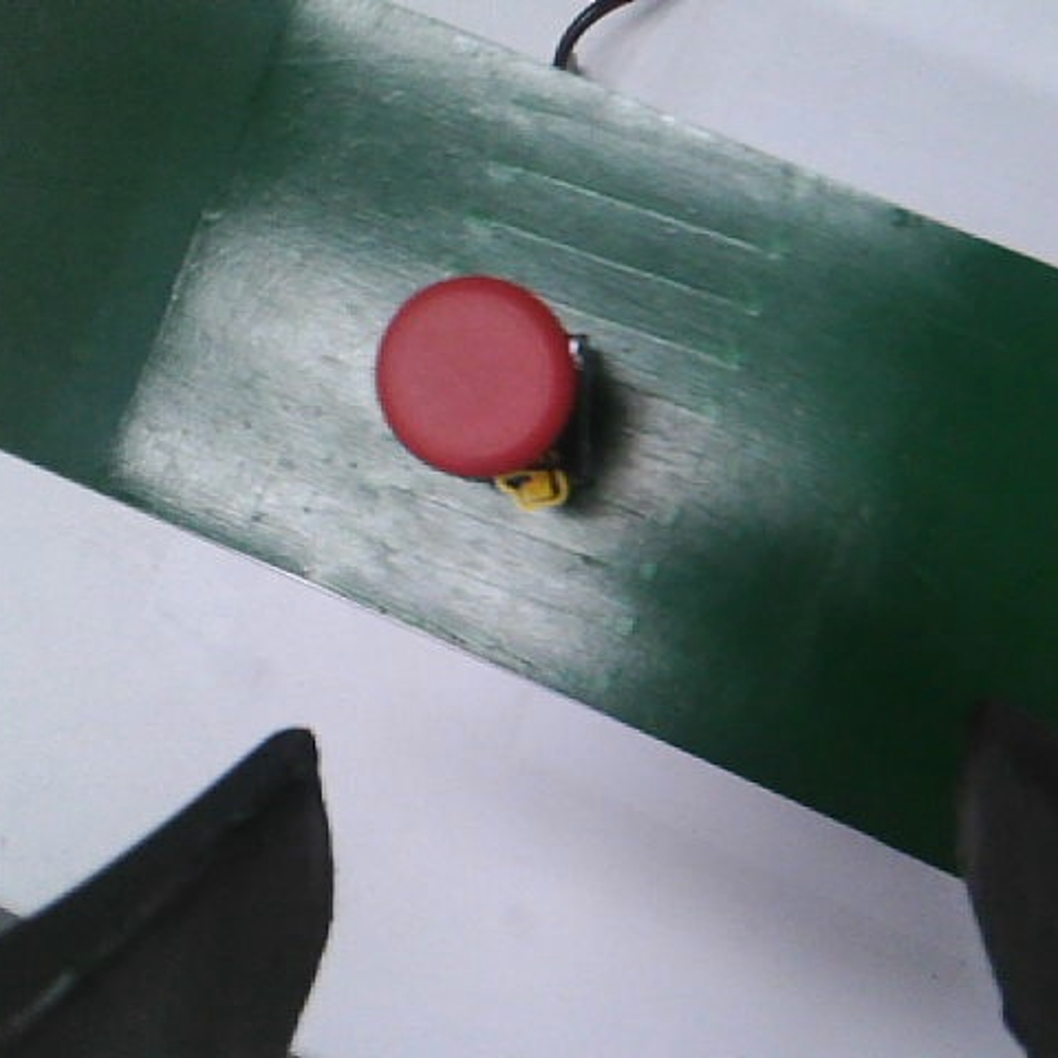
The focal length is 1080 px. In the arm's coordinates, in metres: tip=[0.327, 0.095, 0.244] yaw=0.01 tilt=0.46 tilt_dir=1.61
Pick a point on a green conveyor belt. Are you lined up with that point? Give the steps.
Green conveyor belt: pixel (920, 474)
Spot straight below the gripper: (667, 693)
Error right in the picture ≈ 0.064 m
Error up in the picture ≈ 0.052 m
Picture right, in the arm's axes = (cos(yaw), sin(yaw)) = (cos(0.01), sin(0.01)) = (1.000, 0.010)
Picture up, in the arm's axes = (-sin(yaw), cos(yaw)) = (-0.010, 1.000)
Move = error right × picture right + error up × picture up = 0.064 × (1.000, 0.010) + 0.052 × (-0.010, 1.000) = (0.063, 0.053) m
Goal = tip + move = (0.327, 0.095) + (0.063, 0.053) = (0.390, 0.148) m
Length of the move = √(0.063² + 0.053²) = 0.082 m
Lined up (within 0.02 m)? 0.082 ≥ 0.02, so no
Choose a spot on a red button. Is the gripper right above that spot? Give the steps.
Red button: pixel (474, 373)
Spot straight below the gripper: (667, 693)
Error right in the picture ≈ -0.032 m
Error up in the picture ≈ 0.063 m
Picture right, in the arm's axes = (cos(yaw), sin(yaw)) = (cos(0.01), sin(0.01)) = (1.000, 0.010)
Picture up, in the arm's axes = (-sin(yaw), cos(yaw)) = (-0.010, 1.000)
Move = error right × picture right + error up × picture up = -0.032 × (1.000, 0.010) + 0.063 × (-0.010, 1.000) = (-0.033, 0.063) m
Goal = tip + move = (0.327, 0.095) + (-0.033, 0.063) = (0.294, 0.158) m
Length of the move = √((-0.033)² + 0.063²) = 0.071 m
Lined up (within 0.02 m)? 0.071 ≥ 0.02, so no
